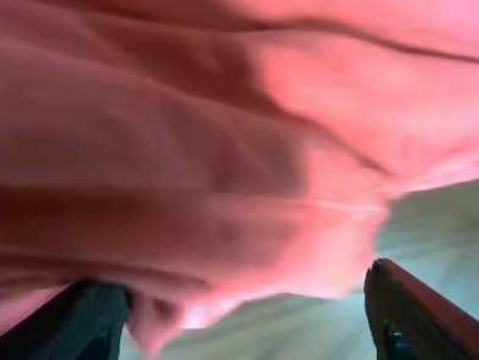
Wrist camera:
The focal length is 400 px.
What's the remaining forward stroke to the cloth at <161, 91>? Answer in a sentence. The forward offset of the cloth at <161, 91> from the gripper's fingertips along the gripper's pointing direction is 4.8 cm.
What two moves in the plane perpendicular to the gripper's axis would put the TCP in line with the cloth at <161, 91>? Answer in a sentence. It's 2.6 cm left and 3.1 cm up in the gripper's frame.
